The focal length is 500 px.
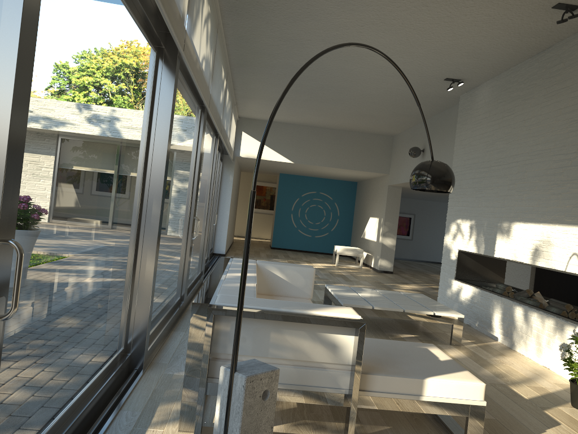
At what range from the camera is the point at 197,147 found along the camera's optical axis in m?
5.07

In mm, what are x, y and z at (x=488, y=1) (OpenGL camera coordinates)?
(1660, 1733, -4163)

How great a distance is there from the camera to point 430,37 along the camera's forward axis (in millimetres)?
5074

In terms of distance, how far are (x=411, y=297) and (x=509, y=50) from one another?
287cm

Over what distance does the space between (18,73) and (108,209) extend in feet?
3.99

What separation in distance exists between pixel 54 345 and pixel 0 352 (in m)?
0.56

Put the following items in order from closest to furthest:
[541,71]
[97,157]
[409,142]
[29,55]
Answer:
[29,55] → [97,157] → [541,71] → [409,142]

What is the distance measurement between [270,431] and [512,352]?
12.0 feet

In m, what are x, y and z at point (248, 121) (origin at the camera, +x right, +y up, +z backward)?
(-0.88, 1.93, -10.92)

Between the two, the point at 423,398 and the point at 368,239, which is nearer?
the point at 423,398

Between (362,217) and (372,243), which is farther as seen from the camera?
(362,217)

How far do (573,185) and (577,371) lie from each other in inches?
67.0

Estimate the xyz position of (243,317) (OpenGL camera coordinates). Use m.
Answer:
(-0.22, -0.51, -2.40)

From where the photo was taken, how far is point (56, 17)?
5.55 feet

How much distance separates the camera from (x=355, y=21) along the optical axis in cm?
488

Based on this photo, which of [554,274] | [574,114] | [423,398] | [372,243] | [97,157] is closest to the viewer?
[97,157]

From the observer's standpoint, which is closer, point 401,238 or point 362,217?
point 362,217

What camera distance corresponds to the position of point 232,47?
241 inches

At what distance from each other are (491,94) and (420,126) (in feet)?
10.3

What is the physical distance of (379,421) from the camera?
287cm

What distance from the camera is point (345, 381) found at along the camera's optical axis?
8.29ft

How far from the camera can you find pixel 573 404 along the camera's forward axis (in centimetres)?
348

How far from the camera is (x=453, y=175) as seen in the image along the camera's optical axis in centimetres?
315
